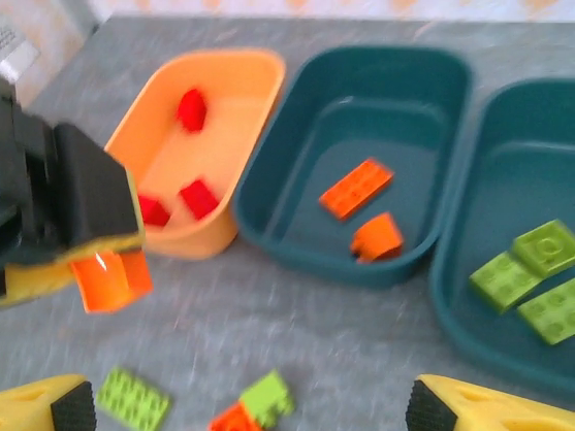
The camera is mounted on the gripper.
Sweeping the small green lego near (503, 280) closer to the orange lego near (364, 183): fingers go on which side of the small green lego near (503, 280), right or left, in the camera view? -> right
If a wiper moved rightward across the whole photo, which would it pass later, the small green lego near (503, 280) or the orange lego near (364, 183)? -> the small green lego
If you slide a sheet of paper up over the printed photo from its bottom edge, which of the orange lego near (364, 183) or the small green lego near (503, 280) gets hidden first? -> the small green lego
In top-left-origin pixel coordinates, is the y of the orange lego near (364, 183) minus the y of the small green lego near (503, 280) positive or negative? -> negative
